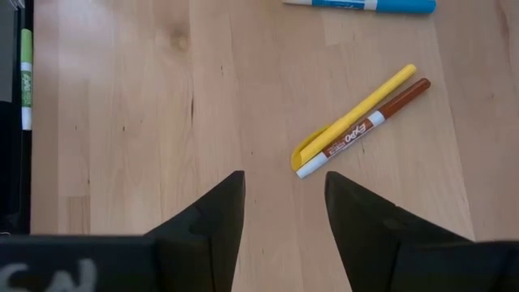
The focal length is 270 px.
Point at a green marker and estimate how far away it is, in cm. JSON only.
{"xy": [26, 68], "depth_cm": 34.2}
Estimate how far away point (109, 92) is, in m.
0.310
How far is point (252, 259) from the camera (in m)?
0.248
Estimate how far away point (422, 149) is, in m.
0.224
